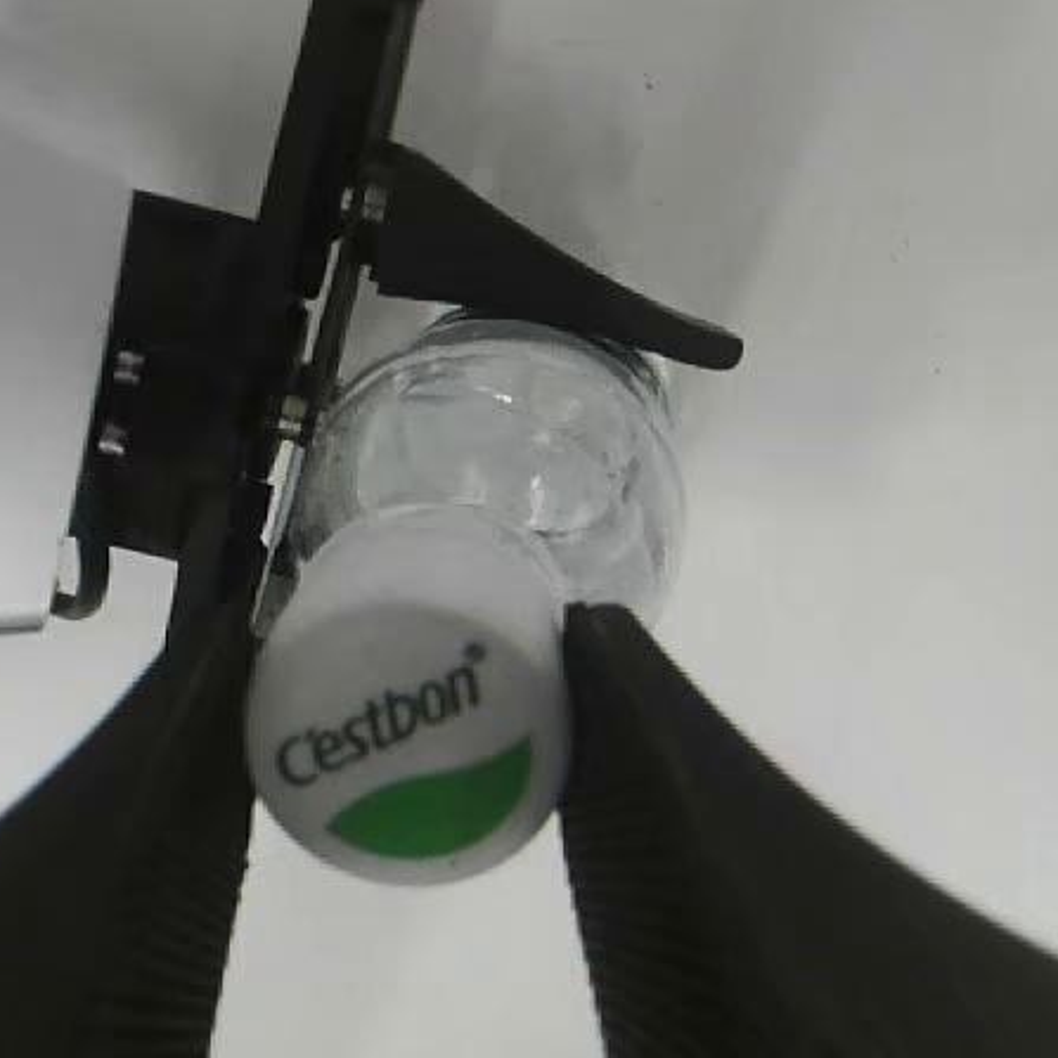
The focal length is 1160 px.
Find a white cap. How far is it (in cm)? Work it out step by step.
Location: (408, 701)
Edges: (395, 511), (415, 884)
Span in the image = sqrt((415 - 395)^2 + (884 - 511)^2) = 374 px
Physical span ≈ 3.4 cm
Distance from the camera = focal length * physical span / span in the image = 1160 * 3.4 / 374 = 10.5 cm
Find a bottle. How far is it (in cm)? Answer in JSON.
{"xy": [493, 479], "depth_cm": 15.9}
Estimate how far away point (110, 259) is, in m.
0.12
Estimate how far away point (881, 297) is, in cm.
26.1
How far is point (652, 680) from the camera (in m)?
0.10
